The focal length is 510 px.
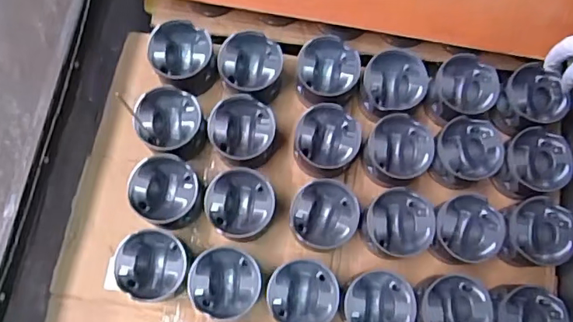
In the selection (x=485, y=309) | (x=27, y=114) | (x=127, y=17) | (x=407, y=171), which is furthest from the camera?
(x=27, y=114)

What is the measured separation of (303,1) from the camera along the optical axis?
0.712 metres

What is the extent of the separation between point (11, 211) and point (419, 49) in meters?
0.588

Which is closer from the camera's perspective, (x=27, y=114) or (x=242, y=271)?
(x=242, y=271)

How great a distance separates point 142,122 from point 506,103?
19.61 inches

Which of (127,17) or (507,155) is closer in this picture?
(507,155)

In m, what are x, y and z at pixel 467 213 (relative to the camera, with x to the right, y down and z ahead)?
(0.246, 0.071, 0.688)

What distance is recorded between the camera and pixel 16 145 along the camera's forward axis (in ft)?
4.315

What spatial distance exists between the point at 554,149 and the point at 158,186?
1.764 ft

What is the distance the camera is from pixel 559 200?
0.701 m

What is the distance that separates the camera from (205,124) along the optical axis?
0.698 meters

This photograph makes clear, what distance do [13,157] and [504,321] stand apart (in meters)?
1.192

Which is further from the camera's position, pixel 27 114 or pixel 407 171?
pixel 27 114

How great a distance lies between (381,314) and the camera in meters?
0.662

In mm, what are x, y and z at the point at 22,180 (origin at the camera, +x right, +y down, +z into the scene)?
(-308, 23, 608)

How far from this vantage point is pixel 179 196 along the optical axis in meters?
0.657

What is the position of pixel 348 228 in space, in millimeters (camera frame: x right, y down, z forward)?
(80, 86, 650)

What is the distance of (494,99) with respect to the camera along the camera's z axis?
0.693 metres

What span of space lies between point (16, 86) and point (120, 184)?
0.802 metres

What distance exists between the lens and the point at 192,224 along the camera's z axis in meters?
0.703

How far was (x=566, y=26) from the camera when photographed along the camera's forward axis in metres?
0.695

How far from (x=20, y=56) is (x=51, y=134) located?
0.867m

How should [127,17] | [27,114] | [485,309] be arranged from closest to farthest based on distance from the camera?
[485,309]
[127,17]
[27,114]
